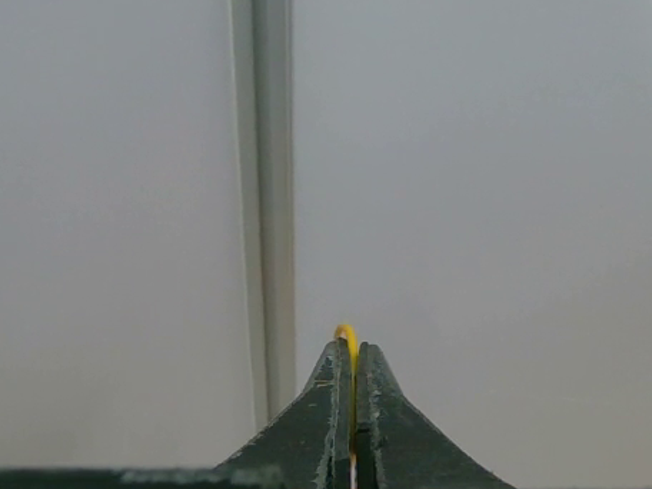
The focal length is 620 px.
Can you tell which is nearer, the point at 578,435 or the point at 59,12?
the point at 59,12

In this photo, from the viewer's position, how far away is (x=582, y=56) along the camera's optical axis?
0.372 meters

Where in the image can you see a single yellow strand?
[351, 341]

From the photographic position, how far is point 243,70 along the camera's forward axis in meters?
0.380

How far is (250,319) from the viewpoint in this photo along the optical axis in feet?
1.484

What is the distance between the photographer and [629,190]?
1.330 feet

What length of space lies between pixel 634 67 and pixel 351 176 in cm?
18.8

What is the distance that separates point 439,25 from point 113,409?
14.83 inches

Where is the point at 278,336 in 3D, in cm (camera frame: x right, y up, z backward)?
(-3.6, -7.0, -46.7)

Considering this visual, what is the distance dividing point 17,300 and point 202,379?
0.144 m

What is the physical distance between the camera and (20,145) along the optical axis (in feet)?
1.323

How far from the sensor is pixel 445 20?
0.372 meters

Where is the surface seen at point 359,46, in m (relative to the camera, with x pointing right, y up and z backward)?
(0.021, 0.120, -0.384)

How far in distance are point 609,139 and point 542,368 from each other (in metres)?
0.188

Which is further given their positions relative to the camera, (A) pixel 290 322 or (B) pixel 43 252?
(A) pixel 290 322

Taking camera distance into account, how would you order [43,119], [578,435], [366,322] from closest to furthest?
1. [43,119]
2. [366,322]
3. [578,435]

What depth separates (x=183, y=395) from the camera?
0.487m

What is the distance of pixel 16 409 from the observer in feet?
1.655
